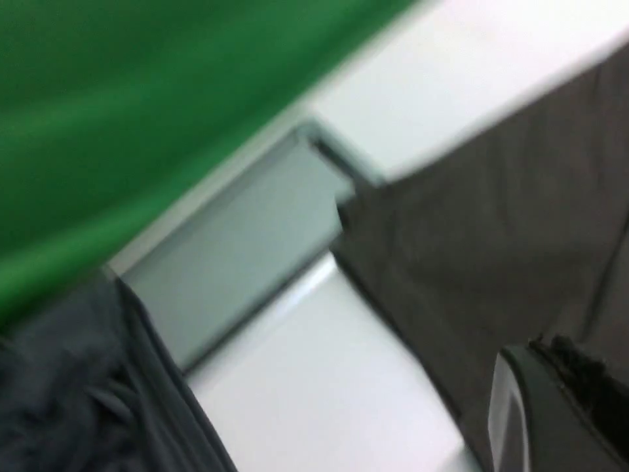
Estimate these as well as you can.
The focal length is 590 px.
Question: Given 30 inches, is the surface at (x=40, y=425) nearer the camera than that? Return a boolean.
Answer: True

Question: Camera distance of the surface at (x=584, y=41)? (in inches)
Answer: 16.6 inches

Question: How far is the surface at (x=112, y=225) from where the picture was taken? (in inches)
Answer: 16.9 inches

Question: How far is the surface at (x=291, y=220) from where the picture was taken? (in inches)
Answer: 16.1 inches

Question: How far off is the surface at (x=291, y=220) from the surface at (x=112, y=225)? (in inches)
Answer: 5.2 inches

